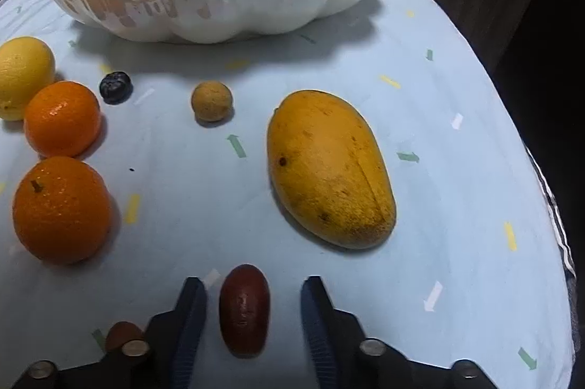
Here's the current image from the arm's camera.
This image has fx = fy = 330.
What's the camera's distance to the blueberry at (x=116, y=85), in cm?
17.7 cm
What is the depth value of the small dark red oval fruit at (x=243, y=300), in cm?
11.0 cm
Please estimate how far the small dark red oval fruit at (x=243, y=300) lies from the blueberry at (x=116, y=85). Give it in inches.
5.8 in
